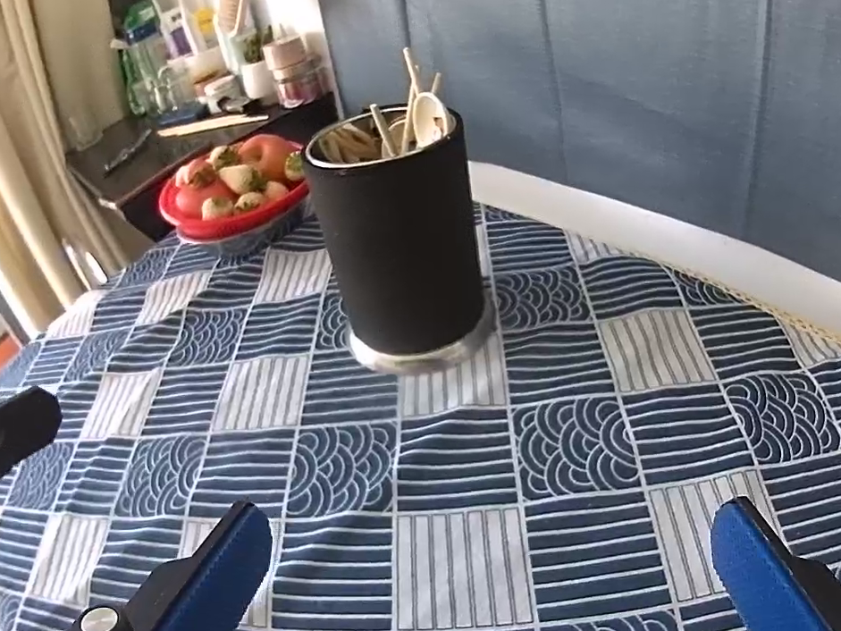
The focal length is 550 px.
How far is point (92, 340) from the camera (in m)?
0.475
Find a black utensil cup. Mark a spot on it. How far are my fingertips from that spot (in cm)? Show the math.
Where the fingertips would meet: pixel (488, 503), depth ≈ 12.9 cm
Black utensil cup: pixel (398, 222), depth ≈ 32.1 cm
Forward = object depth − fingertip depth = 32.1 − 12.9 = 19.2 cm
Right of the fingertips ≈ -5.2 cm
Down from the fingertips ≈ -11.3 cm
Straight-line distance = √(forward² + right² + down²) = √(19.2² + (-5.2)² + (-11.3)²) = 22.9 cm
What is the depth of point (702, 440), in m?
0.327
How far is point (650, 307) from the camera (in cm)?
41.3
